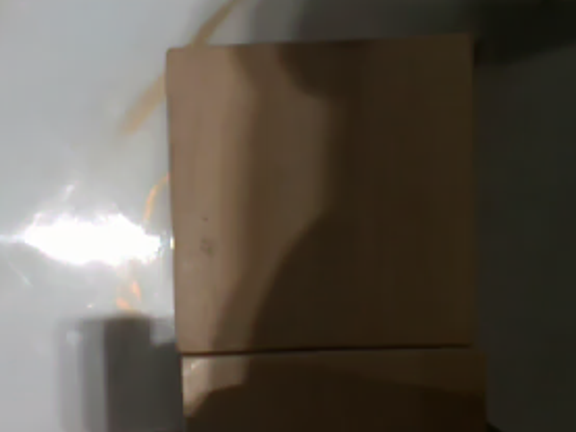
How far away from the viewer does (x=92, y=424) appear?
24.1 centimetres

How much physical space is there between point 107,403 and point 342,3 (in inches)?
4.69

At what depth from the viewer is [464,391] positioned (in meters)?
0.190

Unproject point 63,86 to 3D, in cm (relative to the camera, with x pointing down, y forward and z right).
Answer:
(-3.3, 23.5, -5.7)

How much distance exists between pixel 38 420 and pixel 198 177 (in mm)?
96

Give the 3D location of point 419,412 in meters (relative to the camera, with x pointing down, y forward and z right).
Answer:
(0.038, 0.189, 0.025)

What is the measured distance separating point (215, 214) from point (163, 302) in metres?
0.065

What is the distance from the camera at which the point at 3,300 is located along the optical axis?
23.6cm

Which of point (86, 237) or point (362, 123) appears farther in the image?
point (86, 237)

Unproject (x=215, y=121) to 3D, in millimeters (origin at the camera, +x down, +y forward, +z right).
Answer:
(-18, 182, -14)

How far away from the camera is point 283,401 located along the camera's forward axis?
0.610 feet

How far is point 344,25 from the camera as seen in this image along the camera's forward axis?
242 mm

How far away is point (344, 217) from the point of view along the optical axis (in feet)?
0.610

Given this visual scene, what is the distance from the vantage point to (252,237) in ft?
0.604

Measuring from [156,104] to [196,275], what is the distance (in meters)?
0.069

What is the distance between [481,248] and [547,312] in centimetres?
2.4

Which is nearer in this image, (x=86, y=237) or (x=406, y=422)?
(x=406, y=422)

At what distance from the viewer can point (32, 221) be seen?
236 mm

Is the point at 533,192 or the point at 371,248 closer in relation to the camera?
the point at 371,248

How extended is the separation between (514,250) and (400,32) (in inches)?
2.47

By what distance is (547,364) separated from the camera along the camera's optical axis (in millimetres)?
253
